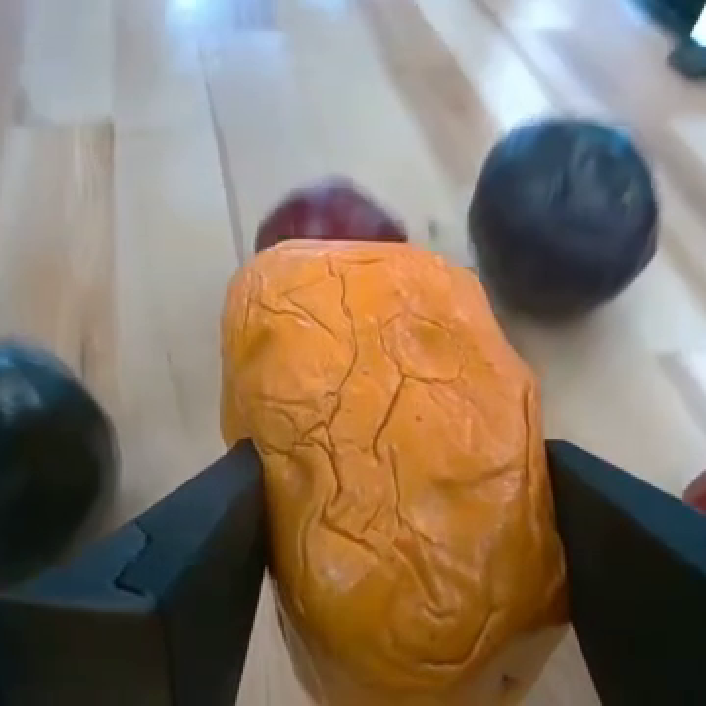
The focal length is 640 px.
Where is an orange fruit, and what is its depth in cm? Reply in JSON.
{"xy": [393, 452], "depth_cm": 9.2}
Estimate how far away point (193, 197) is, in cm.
25.5
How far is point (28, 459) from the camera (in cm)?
13.0
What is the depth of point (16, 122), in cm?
27.8
